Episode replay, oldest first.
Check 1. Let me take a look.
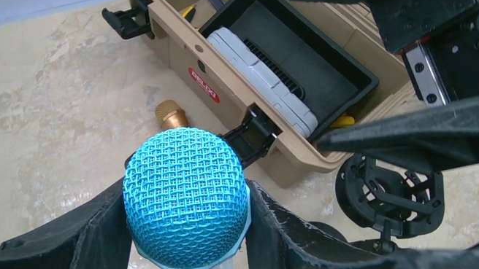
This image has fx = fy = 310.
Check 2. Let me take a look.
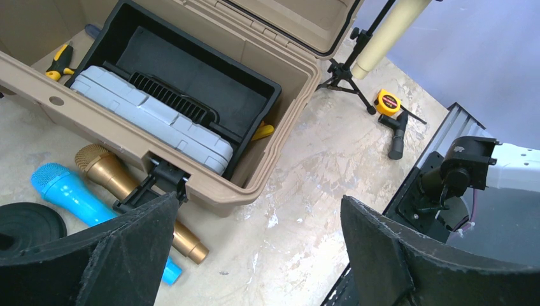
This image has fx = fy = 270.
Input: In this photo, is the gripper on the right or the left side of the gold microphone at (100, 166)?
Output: Right.
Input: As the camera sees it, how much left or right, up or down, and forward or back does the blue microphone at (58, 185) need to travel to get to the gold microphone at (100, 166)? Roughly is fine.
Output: 0.04 m right, 0.02 m up, 0.03 m forward.
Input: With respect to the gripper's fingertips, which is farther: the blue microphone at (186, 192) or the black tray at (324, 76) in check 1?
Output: The black tray.
